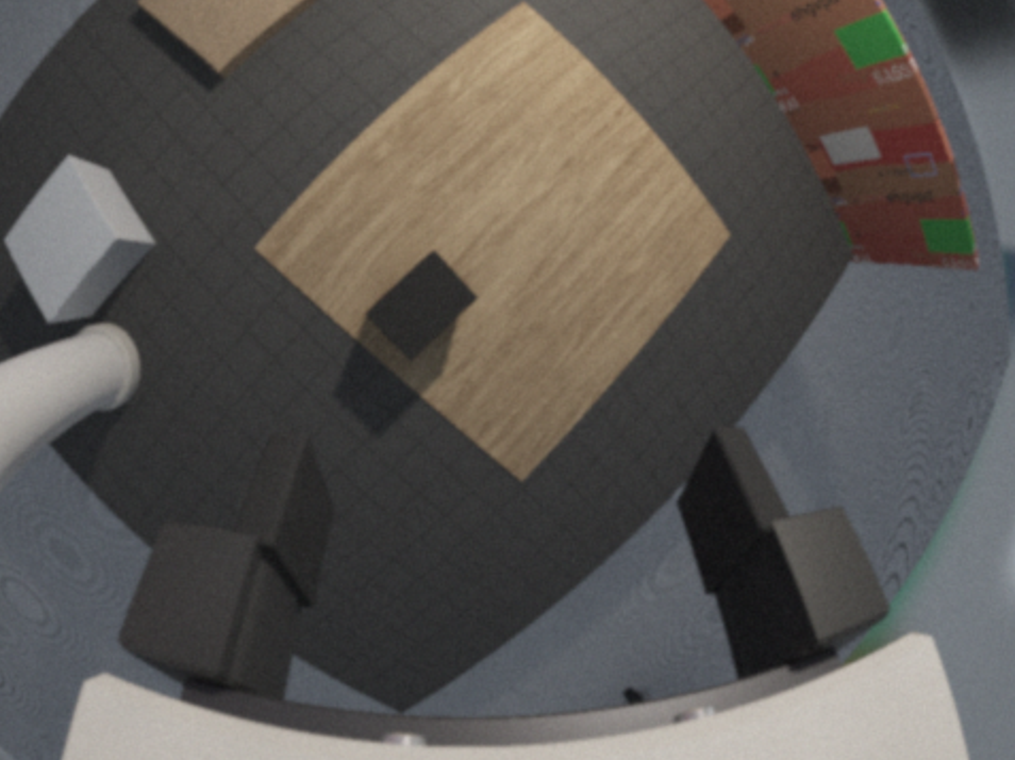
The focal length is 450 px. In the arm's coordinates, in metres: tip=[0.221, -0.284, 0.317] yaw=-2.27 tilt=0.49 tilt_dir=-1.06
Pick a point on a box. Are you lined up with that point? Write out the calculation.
Box: at (77, 241)
Where the gripper would land: (415, 332)
Error right in the image ≈ -0.306 m
Error up in the image ≈ 0.101 m
Image right, in the arm's axes = (cos(yaw), sin(yaw)) = (cos(-2.27), sin(-2.27)) = (-0.644, -0.765)
Image up, in the arm's axes = (-sin(yaw), cos(yaw)) = (0.765, -0.644)
Move = error right × image right + error up × image up = -0.306 × (-0.644, -0.765) + 0.101 × (0.765, -0.644) = (0.274, 0.169) m
Target = tip + move = (0.221, -0.284) + (0.274, 0.169) = (0.495, -0.115) m
Distance to move = √(0.274² + 0.169²) = 0.322 m
Lined up (within 0.02 m)? 0.322 ≥ 0.02, so no
